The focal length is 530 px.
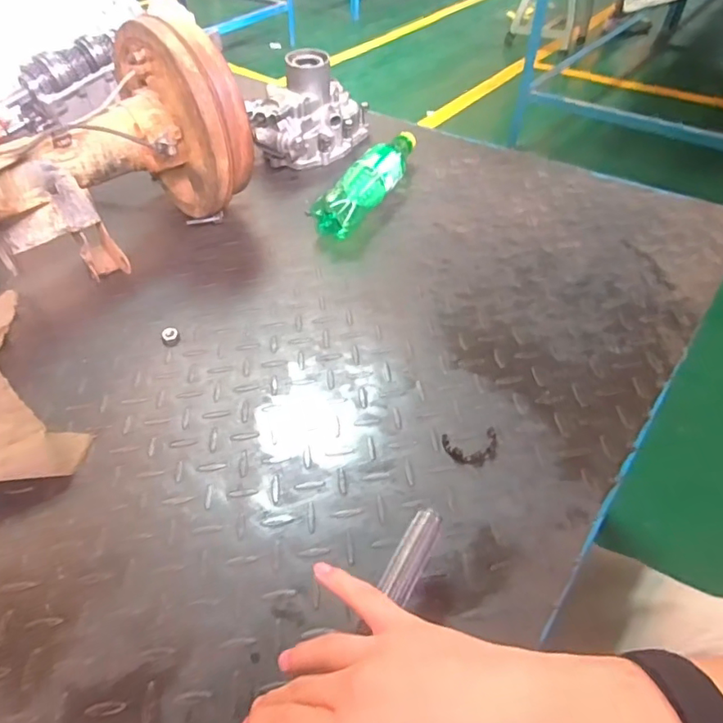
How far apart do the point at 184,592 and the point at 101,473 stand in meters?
0.135

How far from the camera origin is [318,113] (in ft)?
2.525

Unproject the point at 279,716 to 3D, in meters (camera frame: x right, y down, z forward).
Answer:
(-0.042, 0.174, 0.270)

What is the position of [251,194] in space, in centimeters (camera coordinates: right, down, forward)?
(-16.5, -25.0, 75.9)

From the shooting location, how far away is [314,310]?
1.917 ft

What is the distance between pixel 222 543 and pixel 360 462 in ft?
0.423

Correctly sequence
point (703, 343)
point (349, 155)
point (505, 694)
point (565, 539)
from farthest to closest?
1. point (703, 343)
2. point (349, 155)
3. point (565, 539)
4. point (505, 694)

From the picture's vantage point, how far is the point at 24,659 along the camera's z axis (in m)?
0.351

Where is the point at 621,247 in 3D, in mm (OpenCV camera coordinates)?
(305, -138, 658)

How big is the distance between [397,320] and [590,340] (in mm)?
191

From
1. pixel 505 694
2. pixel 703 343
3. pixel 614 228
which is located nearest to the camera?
pixel 505 694

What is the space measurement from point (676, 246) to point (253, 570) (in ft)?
1.934

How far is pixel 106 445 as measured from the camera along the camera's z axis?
46.4 cm

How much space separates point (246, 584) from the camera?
389 mm

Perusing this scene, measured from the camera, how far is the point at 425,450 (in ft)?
1.525

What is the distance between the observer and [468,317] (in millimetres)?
580

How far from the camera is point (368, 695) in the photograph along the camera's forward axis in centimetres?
25.4

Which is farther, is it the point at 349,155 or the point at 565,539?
the point at 349,155

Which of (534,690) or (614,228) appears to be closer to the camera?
(534,690)

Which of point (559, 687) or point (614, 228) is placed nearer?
point (559, 687)

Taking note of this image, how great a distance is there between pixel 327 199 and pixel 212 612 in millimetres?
470

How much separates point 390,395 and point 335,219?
10.18 inches

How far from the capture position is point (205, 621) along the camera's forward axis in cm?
37.1
